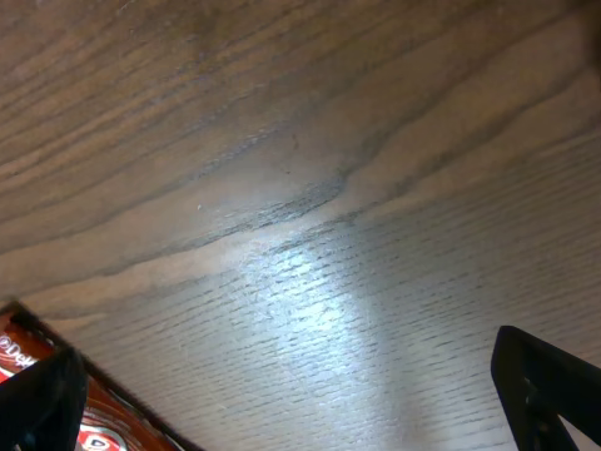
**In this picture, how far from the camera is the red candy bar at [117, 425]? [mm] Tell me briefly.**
It's roughly 215 millimeters from the lens.

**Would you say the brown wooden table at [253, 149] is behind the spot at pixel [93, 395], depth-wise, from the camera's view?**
No

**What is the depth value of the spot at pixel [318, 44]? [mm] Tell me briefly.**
Somewhere near 153 millimeters.

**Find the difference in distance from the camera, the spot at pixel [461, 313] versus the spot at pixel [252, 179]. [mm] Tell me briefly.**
Roughly 28 millimeters.

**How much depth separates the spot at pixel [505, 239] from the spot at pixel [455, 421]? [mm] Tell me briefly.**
by 47 millimeters

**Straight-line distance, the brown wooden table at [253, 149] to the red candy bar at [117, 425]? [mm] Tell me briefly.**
Looks like 169 millimeters.

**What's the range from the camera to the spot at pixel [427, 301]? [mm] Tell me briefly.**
Somewhere near 200 millimeters.

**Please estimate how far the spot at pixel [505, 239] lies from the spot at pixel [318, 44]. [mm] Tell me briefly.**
That's roughly 117 millimeters.

